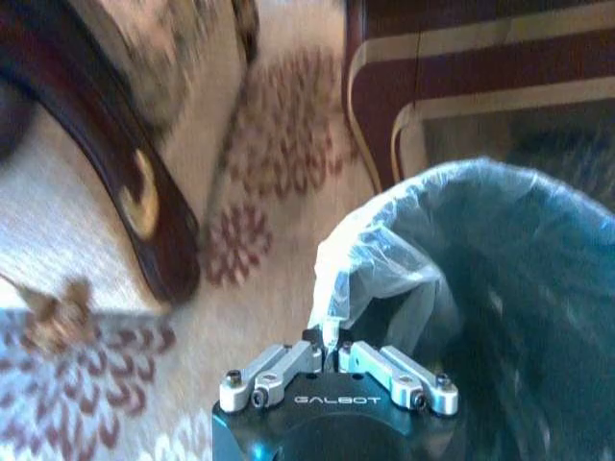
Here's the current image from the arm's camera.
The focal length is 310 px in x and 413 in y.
What's the distance between the bin at (501, 288) and the carved table leg at (379, 124)? Round it. Answer: about 37 centimetres
In terms of distance from the camera, does the surface at (547, 136) exceed the bin at (501, 288)? Return a boolean. Answer: true
Estimate how far from the lens the surface at (32, 383) is. Round it. Answer: about 77 centimetres
I'd like to know how much farther the surface at (286, 109) is than the carved table leg at (379, 124) from where the camera is. Round it. Answer: about 55 centimetres
Say the depth of the surface at (8, 351). Round it. Answer: about 82 centimetres
Estimate how far from the lens the surface at (479, 23) is. Round it. Answer: about 43 centimetres
